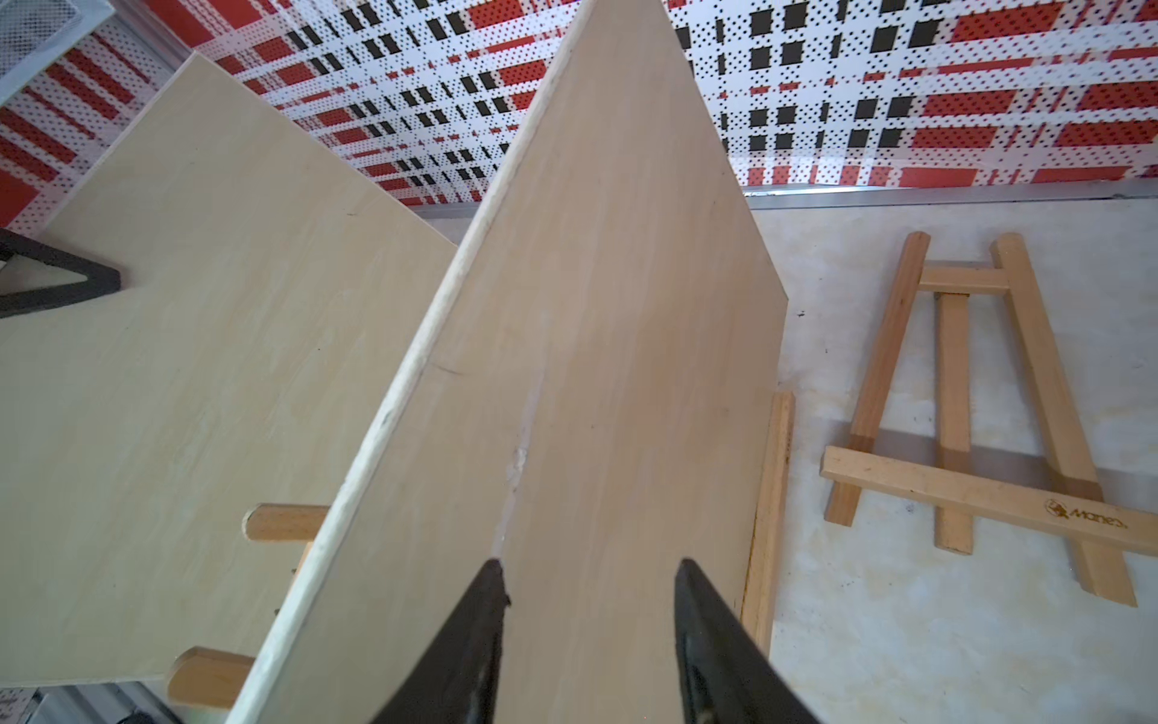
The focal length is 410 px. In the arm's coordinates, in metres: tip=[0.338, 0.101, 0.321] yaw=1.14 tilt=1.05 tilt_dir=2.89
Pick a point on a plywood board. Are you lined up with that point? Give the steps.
Plywood board: at (190, 393)
Going straight down, the gripper lands at: (693, 616)
Error right in the image ≈ -0.302 m
Error up in the image ≈ 0.116 m
Image right, in the arm's axes = (cos(yaw), sin(yaw)) = (cos(1.14), sin(1.14)) = (0.418, 0.909)
Image up, in the arm's axes = (-sin(yaw), cos(yaw)) = (-0.909, 0.418)
Move = error right * image right + error up * image up = -0.302 * (0.418, 0.909) + 0.116 * (-0.909, 0.418) = (-0.232, -0.226) m
New position = tip + move = (0.338, 0.101) + (-0.232, -0.226) = (0.106, -0.125) m
Length of the move = sqrt((-0.232)^2 + (-0.226)^2) = 0.324 m
Lined up (within 0.02 m)? 0.324 >= 0.02, so no
